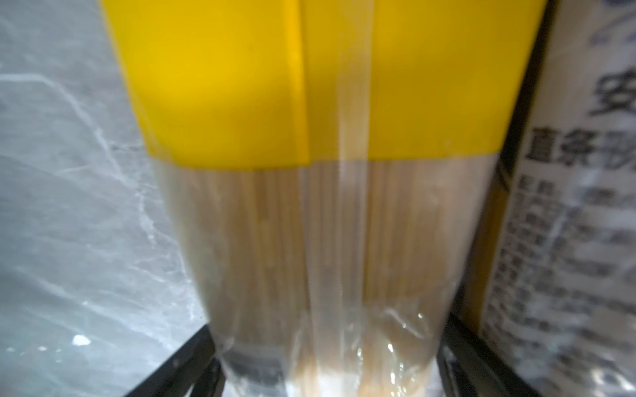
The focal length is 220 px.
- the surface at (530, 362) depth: 6.2 cm
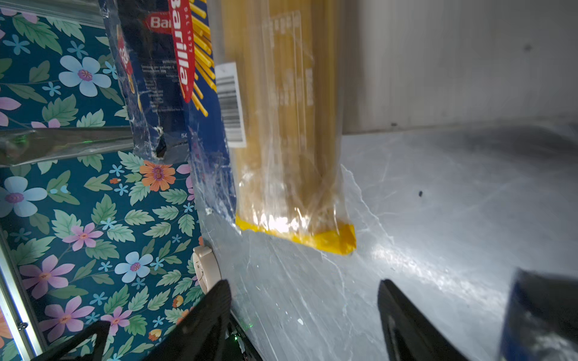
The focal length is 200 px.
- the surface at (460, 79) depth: 7.0 cm
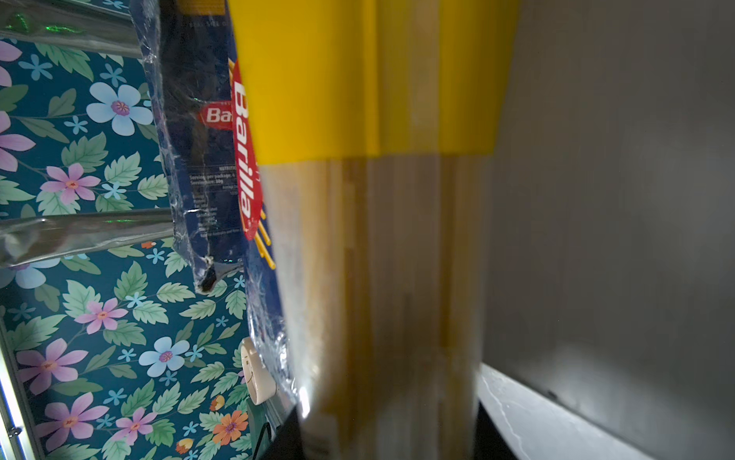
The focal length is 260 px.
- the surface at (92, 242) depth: 25.6 cm
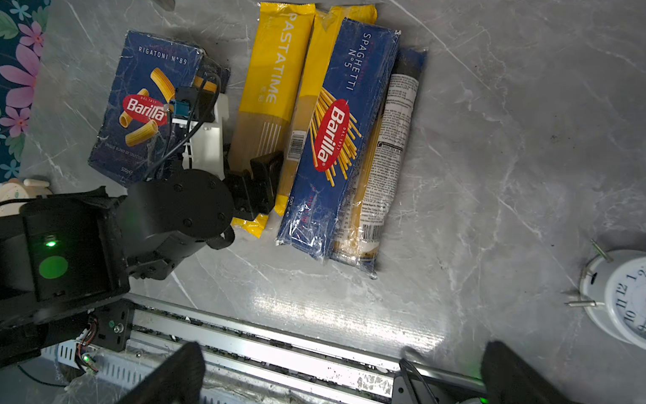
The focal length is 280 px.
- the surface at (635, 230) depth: 28.1 cm
